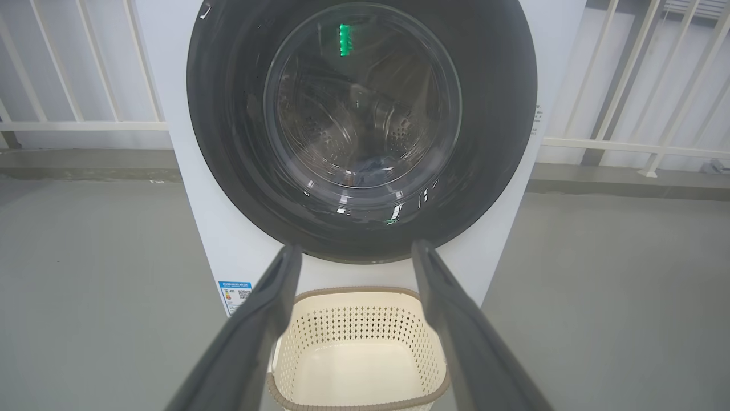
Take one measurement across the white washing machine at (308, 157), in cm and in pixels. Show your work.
Real size ≈ 56.9 cm
Edges: (177, 157), (535, 157)
Size in the image = 535 - 177 = 358 px
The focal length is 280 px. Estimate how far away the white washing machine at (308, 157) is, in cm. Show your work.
Depth = focal length × real size / size in the image = 280 × 56.9 / 358 = 44.5 cm
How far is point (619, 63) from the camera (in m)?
1.095
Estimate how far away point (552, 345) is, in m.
0.580
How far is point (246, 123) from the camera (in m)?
0.400
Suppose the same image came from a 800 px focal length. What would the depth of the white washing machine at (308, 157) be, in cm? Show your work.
Depth = focal length × real size / size in the image = 800 × 56.9 / 358 = 127.2 cm
